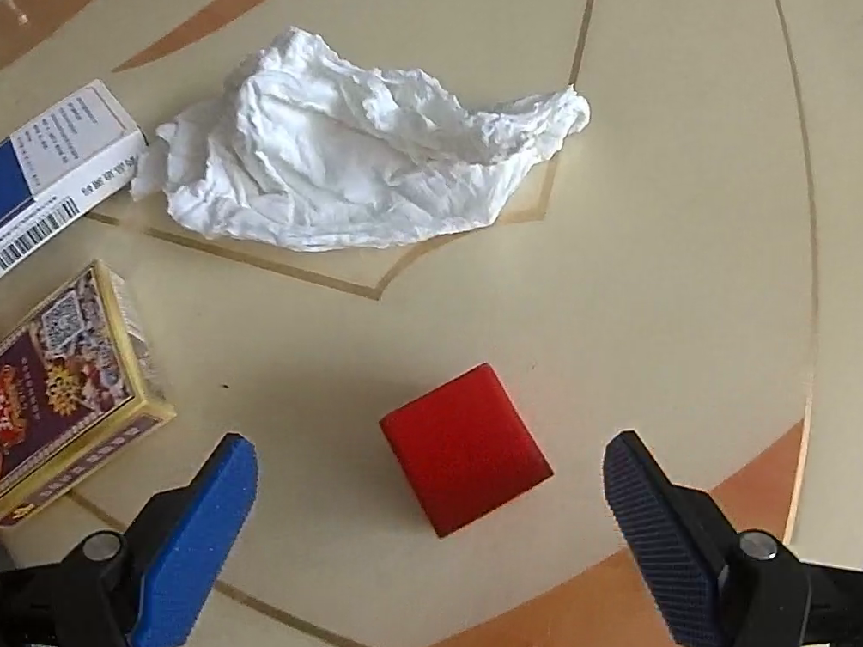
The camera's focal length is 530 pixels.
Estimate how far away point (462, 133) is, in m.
0.139
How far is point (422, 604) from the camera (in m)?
0.124
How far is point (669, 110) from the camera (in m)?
0.176
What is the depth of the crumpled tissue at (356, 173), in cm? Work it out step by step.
Physical size ≈ 5.5 cm
Endpoints: (340, 248), (379, 67)
Size in pixels = √((379 − 340)² + (248 − 67)²) = 185 px
Depth = focal length × physical size ÷ size in pixels = 530 × 5.5 ÷ 185 = 15.8 cm
